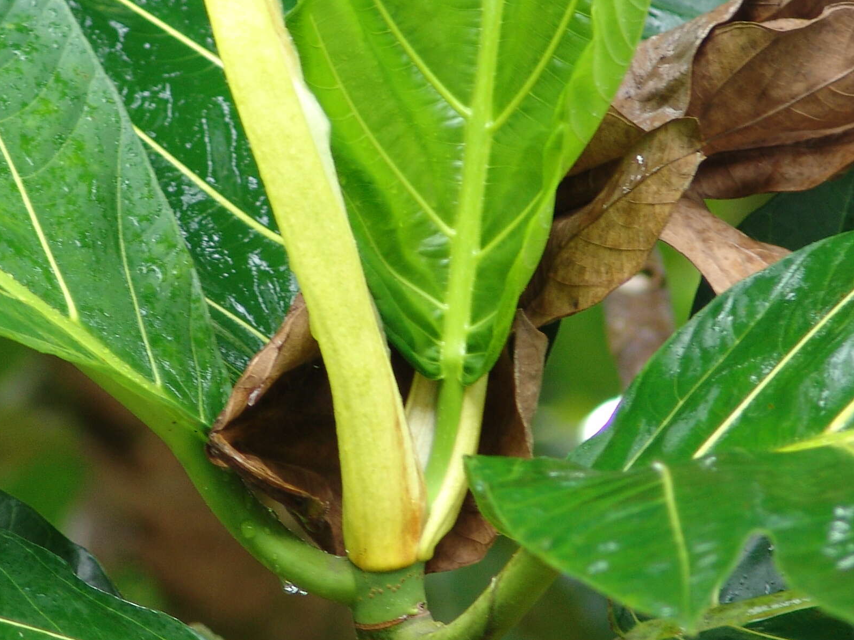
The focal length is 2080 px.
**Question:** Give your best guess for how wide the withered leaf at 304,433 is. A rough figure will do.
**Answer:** 8 centimeters.

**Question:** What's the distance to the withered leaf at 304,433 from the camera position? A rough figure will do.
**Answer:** 53 centimeters.

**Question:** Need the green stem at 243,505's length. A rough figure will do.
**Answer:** 9 centimeters.

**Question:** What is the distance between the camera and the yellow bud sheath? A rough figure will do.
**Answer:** 47 centimeters.

